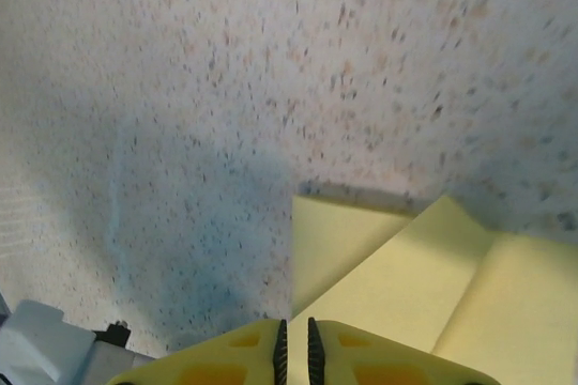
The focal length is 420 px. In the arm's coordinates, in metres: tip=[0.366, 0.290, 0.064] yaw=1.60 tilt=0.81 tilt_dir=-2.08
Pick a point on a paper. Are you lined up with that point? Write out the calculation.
Paper: at (429, 277)
Where the gripper would land if lowered straight down: (413, 281)
Gap right in the image ≈ 0.005 m
Gap up in the image ≈ 0.002 m
Image right, in the arm's axes = (cos(yaw), sin(yaw)) = (cos(1.60), sin(1.60)) = (-0.029, 1.000)
Image up, in the arm's axes = (-sin(yaw), cos(yaw)) = (-1.000, -0.029)
Move = gap right · image right + gap up · image up = 0.005 · (-0.029, 1.000) + 0.002 · (-1.000, -0.029) = (-0.002, 0.005) m
Goal = tip + move = (0.366, 0.290) + (-0.002, 0.005) = (0.364, 0.295) m
Distance to move = √((-0.002)² + 0.005²) = 0.005 m
Lined up (within 0.02 m)? 0.005 < 0.02, so yes
